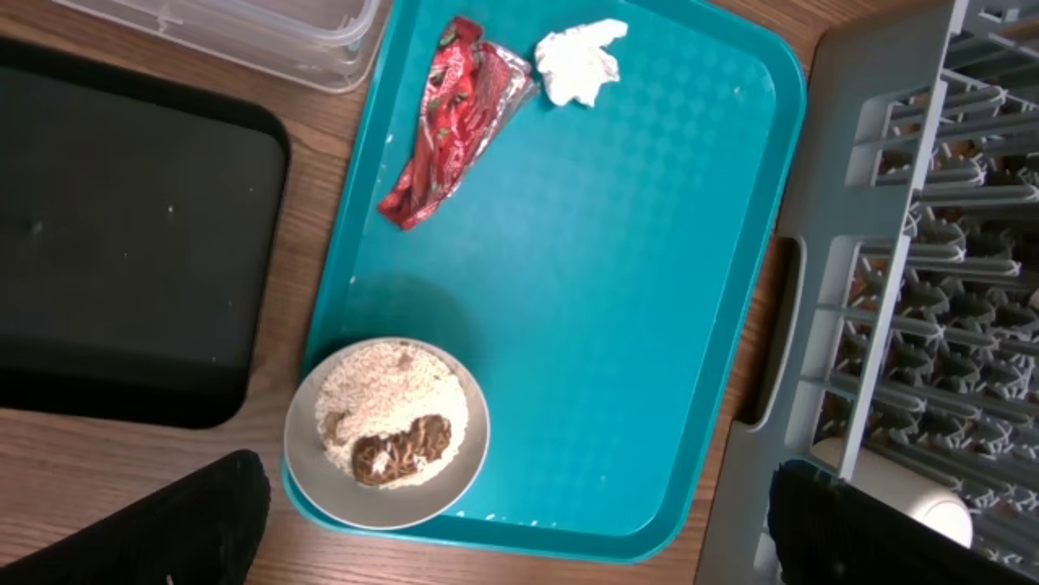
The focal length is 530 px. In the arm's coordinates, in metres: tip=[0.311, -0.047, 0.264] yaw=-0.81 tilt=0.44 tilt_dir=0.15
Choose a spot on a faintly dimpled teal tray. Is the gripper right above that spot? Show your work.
Faintly dimpled teal tray: at (617, 325)
Spot straight below the gripper: (415, 303)
Error right in the picture ≈ 0.148 m
Error up in the picture ≈ -0.020 m
Picture right, in the arm's axes = (cos(yaw), sin(yaw)) = (cos(-0.81), sin(-0.81)) = (0.689, -0.724)
Picture up, in the arm's axes = (-sin(yaw), cos(yaw)) = (0.724, 0.689)
Move = error right × picture right + error up × picture up = 0.148 × (0.689, -0.724) + (-0.020) × (0.724, 0.689) = (0.087, -0.121) m
Goal = tip + move = (0.311, -0.047) + (0.087, -0.121) = (0.398, -0.168) m
Length of the move = √(0.087² + (-0.121)²) = 0.149 m
Lined up (within 0.02 m)? 0.149 ≥ 0.02, so no
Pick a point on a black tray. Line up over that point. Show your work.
Black tray: at (112, 244)
Spot straight below the gripper: (415, 303)
Error right in the picture ≈ -0.177 m
Error up in the picture ≈ 0.037 m
Picture right, in the arm's axes = (cos(yaw), sin(yaw)) = (cos(-0.81), sin(-0.81)) = (0.689, -0.724)
Picture up, in the arm's axes = (-sin(yaw), cos(yaw)) = (0.724, 0.689)
Move = error right × picture right + error up × picture up = -0.177 × (0.689, -0.724) + 0.037 × (0.724, 0.689) = (-0.095, 0.154) m
Goal = tip + move = (0.311, -0.047) + (-0.095, 0.154) = (0.216, 0.107) m
Length of the move = √((-0.095)² + 0.154²) = 0.181 m
Lined up before the move (within 0.02 m)? 0.181 ≥ 0.02, so no
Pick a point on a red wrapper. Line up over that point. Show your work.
Red wrapper: at (452, 121)
Spot straight below the gripper: (415, 303)
Error right in the picture ≈ 0.021 m
Error up in the picture ≈ 0.117 m
Picture right, in the arm's axes = (cos(yaw), sin(yaw)) = (cos(-0.81), sin(-0.81)) = (0.689, -0.724)
Picture up, in the arm's axes = (-sin(yaw), cos(yaw)) = (0.724, 0.689)
Move = error right × picture right + error up × picture up = 0.021 × (0.689, -0.724) + 0.117 × (0.724, 0.689) = (0.099, 0.065) m
Goal = tip + move = (0.311, -0.047) + (0.099, 0.065) = (0.410, 0.018) m
Length of the move = √(0.099² + 0.065²) = 0.118 m
Lined up before the move (within 0.02 m)? 0.118 ≥ 0.02, so no
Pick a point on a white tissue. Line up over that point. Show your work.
White tissue: at (580, 60)
Spot straight below the gripper: (415, 303)
Error right in the picture ≈ 0.102 m
Error up in the picture ≈ 0.158 m
Picture right, in the arm's axes = (cos(yaw), sin(yaw)) = (cos(-0.81), sin(-0.81)) = (0.689, -0.724)
Picture up, in the arm's axes = (-sin(yaw), cos(yaw)) = (0.724, 0.689)
Move = error right × picture right + error up × picture up = 0.102 × (0.689, -0.724) + 0.158 × (0.724, 0.689) = (0.185, 0.035) m
Goal = tip + move = (0.311, -0.047) + (0.185, 0.035) = (0.496, -0.012) m
Length of the move = √(0.185² + 0.035²) = 0.188 m
Lined up before the move (within 0.02 m)? 0.188 ≥ 0.02, so no
